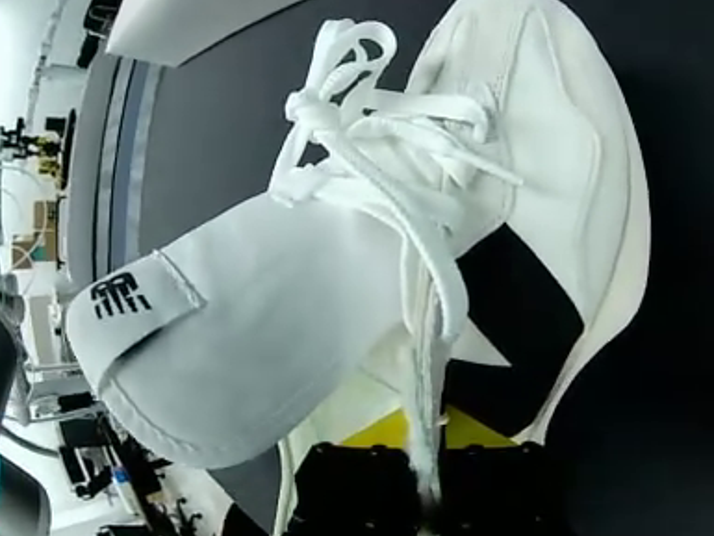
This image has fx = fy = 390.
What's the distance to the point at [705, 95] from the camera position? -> The depth is 0.132 m.
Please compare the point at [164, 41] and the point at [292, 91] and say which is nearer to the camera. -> The point at [292, 91], I think.
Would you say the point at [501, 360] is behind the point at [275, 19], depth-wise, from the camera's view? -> no
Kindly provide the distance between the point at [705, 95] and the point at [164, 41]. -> About 0.609 m.
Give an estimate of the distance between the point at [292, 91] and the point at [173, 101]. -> Roughly 0.357 m in a straight line.
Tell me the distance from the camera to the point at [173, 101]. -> Maybe 0.574 m.
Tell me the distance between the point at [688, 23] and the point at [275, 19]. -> That's roughly 0.403 m.
